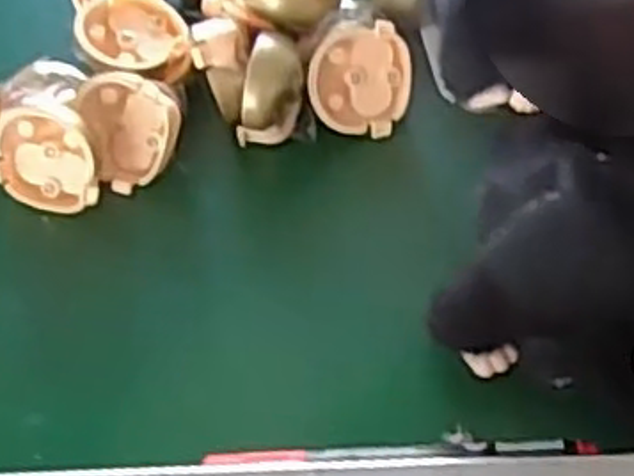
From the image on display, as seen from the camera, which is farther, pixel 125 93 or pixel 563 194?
pixel 125 93

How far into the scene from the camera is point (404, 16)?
51.9 cm

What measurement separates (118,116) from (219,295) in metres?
0.092

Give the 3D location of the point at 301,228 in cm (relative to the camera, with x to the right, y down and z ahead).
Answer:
(-0.7, -0.5, 49.2)

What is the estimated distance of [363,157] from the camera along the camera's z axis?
499mm

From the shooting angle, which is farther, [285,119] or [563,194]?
[285,119]

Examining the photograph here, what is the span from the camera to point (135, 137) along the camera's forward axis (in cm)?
48.3

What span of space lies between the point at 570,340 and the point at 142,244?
196mm

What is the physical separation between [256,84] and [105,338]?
0.411ft

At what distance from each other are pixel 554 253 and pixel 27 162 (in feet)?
0.776

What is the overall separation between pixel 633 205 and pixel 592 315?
43mm

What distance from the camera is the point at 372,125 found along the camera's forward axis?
49.7 cm

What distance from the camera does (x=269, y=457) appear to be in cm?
40.3

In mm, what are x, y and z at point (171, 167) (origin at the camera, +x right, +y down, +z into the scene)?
(-66, -32, 499)

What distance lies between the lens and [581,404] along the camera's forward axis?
0.402m

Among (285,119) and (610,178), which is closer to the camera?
(610,178)

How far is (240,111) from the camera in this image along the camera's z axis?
0.478 meters

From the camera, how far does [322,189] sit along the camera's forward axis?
498 mm

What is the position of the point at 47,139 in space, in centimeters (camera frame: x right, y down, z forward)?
(-11.7, -4.3, 48.1)

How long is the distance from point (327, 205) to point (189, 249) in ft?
0.213

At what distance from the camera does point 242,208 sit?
497mm
